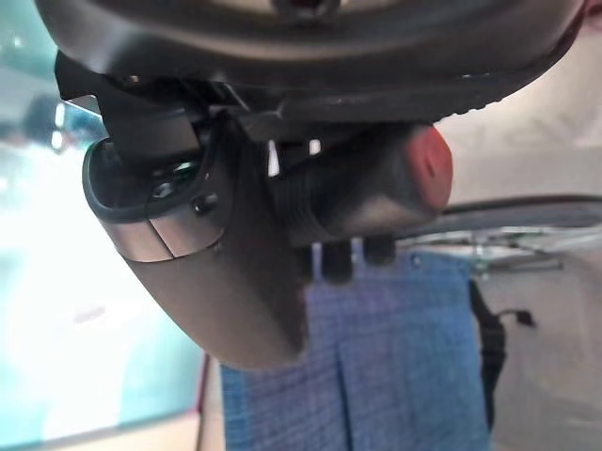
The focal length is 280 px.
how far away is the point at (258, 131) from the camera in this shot 7.8 centimeters
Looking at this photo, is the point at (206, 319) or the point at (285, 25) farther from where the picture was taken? The point at (206, 319)
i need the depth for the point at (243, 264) 7.1 centimeters
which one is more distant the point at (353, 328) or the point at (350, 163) The point at (353, 328)
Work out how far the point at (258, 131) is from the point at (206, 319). 5.5 centimeters
